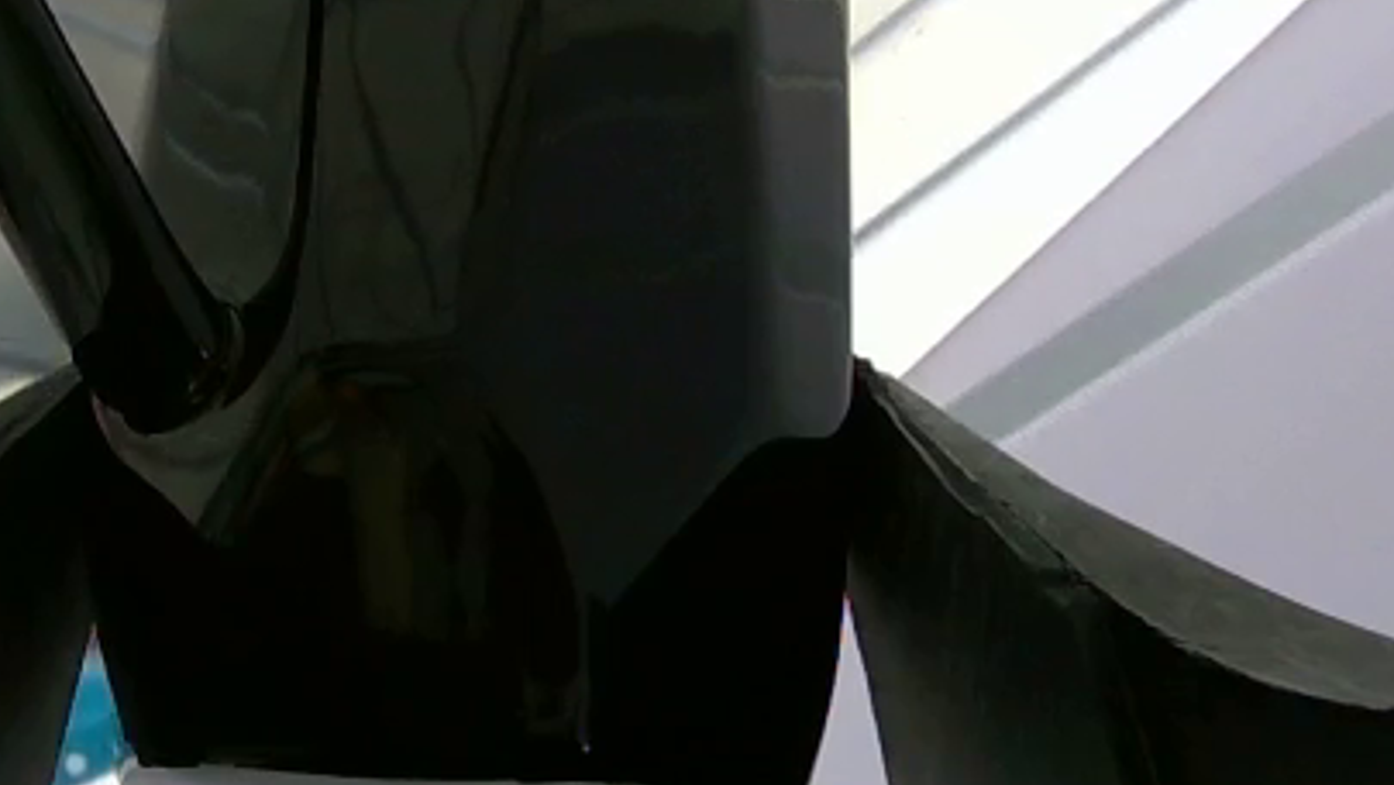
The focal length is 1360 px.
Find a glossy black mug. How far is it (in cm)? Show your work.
Location: (452, 318)
Opposite edges: (4, 226), (843, 211)
Span in pixels = √((843 - 4)² + (226 - 211)²) = 839 px
Real span ≈ 7.0 cm
Distance = focal length × real span / span in pixels = 1360 × 7.0 / 839 = 11.3 cm
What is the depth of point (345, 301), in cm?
10.7
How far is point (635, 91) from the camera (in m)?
0.113
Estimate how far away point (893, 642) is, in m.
0.116
